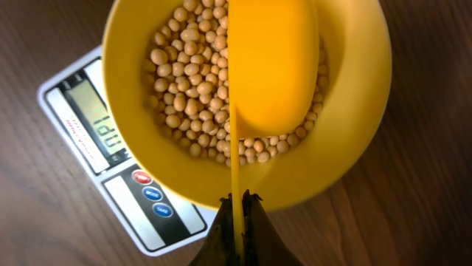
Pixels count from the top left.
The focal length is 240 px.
Q1. If I want the jaws centered on the scale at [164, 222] vertically in the wrist view, how far up or down do I go? [millimetres] A rough figure will do.
A1. down 66 mm

Q2. To center the gripper on the scale, go left or right?
A2. left

Q3. Forward gap along the approach axis between gripper tips and the scale? [millimetres] A rough figure will do.
A3. 63 mm

